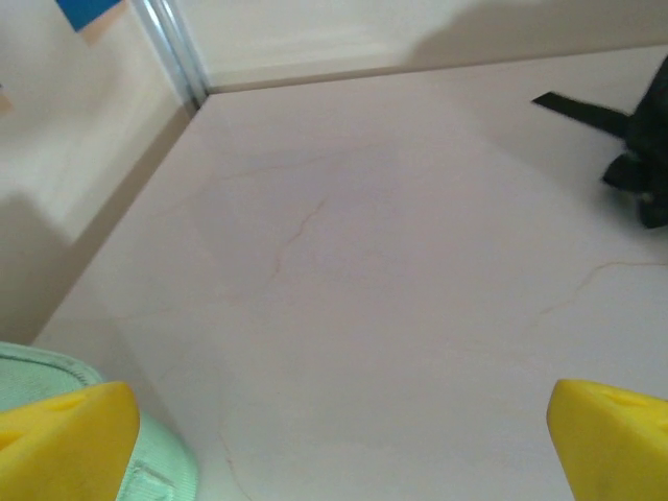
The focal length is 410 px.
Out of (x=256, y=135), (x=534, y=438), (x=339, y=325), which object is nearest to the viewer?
(x=534, y=438)

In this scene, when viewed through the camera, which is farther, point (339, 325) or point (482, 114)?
point (482, 114)

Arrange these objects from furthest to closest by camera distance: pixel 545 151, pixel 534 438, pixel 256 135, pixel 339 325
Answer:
1. pixel 256 135
2. pixel 545 151
3. pixel 339 325
4. pixel 534 438

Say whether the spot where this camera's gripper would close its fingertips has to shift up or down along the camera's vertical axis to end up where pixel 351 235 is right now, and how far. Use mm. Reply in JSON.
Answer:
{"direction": "up", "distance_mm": 45}

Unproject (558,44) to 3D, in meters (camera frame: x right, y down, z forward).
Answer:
(0.258, -0.234, 0.467)

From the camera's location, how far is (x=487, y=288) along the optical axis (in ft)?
0.878

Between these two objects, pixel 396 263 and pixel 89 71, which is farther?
pixel 89 71

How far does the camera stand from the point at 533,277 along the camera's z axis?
0.266 m

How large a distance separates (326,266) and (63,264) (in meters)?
0.271

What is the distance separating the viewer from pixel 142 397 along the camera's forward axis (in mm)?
265

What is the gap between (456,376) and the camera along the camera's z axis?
23.3 centimetres

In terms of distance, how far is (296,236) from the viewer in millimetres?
337

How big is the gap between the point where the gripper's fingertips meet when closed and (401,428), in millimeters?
146

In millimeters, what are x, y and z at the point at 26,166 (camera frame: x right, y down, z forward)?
(-273, -72, 360)

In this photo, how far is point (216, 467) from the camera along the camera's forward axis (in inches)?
8.92

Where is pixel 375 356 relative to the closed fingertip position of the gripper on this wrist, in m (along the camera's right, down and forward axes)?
(0.023, 0.032, 0.159)

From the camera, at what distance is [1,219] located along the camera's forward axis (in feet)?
1.116

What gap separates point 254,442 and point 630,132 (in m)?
0.333

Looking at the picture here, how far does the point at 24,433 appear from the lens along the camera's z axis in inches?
2.75

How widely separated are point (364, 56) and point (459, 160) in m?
0.237

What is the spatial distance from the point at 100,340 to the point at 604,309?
343mm

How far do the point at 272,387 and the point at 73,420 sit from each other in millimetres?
186

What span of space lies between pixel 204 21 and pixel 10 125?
0.899 ft

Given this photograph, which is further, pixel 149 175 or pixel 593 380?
pixel 149 175

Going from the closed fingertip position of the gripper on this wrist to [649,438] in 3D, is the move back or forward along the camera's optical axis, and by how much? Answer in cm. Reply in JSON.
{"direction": "back", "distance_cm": 2.9}

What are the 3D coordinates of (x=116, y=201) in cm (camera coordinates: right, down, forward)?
(-24.5, -5.2, 45.7)

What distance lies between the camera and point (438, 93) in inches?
17.41
